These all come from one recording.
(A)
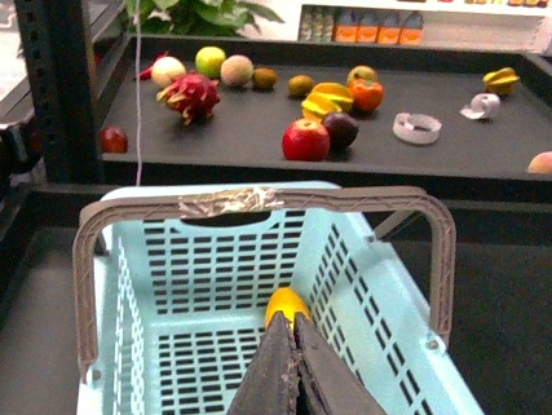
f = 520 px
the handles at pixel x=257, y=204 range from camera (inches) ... 14.8
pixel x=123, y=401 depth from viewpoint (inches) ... 17.2
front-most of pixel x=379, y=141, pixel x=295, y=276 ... pixel x=295, y=276
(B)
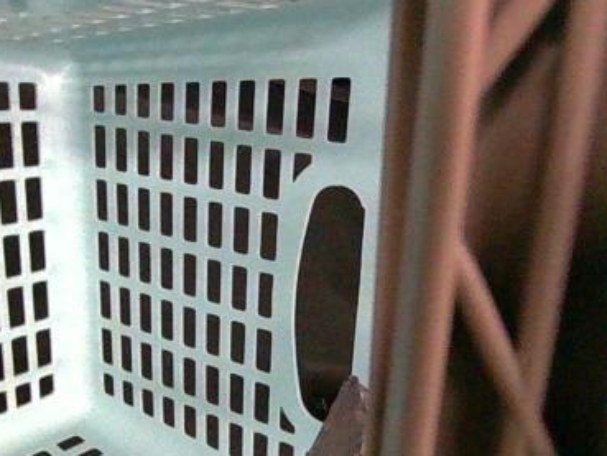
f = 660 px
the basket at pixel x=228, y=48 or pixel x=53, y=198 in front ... basket at pixel x=228, y=48
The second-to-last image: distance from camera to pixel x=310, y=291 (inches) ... 26.5
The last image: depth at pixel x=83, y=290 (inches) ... 14.1
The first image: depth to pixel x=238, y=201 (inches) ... 14.7
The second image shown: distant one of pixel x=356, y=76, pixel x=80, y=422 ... pixel x=80, y=422
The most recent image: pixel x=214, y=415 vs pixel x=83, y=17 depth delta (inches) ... 2.7
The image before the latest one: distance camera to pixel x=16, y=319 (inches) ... 25.8
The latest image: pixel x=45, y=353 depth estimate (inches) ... 13.8
